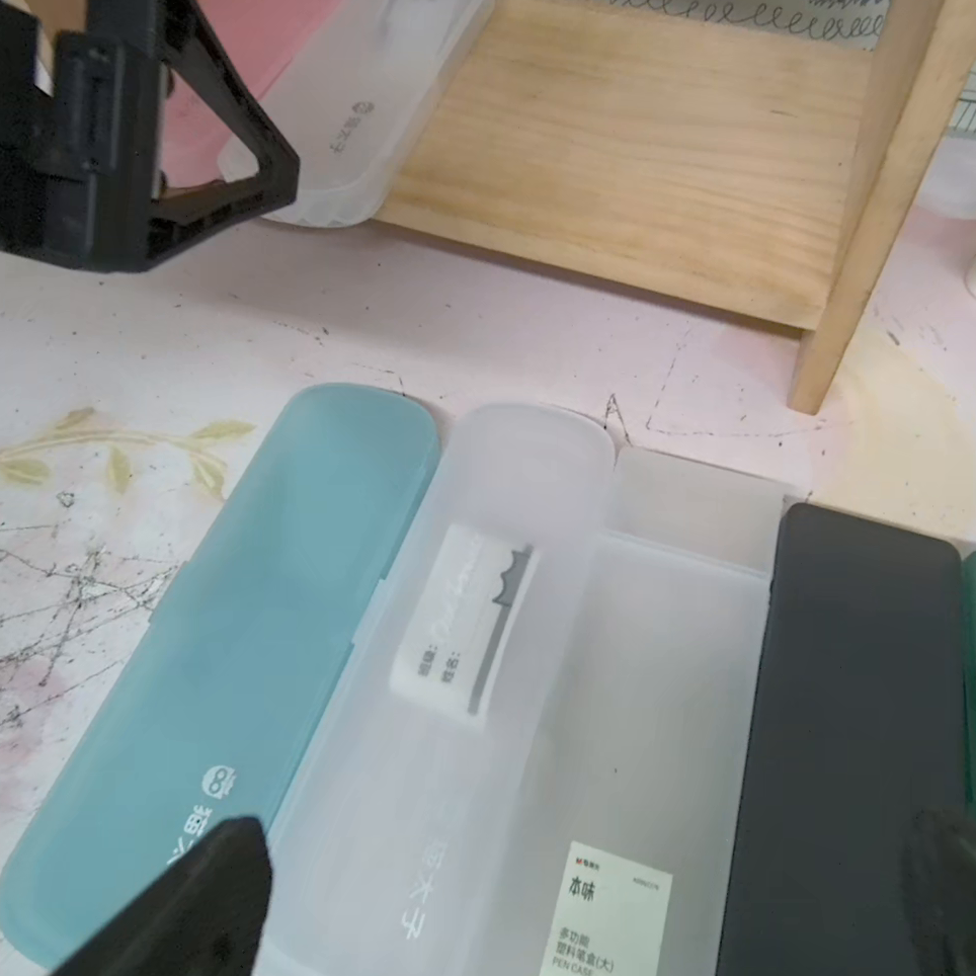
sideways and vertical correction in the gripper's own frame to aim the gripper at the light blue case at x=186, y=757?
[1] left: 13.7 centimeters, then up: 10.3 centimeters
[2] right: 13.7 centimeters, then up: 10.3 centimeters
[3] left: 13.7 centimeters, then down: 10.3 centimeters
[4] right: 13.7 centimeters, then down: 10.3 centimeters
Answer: [3] left: 13.7 centimeters, then down: 10.3 centimeters
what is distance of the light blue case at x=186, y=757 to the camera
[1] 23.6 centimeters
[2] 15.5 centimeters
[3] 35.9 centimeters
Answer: [1] 23.6 centimeters
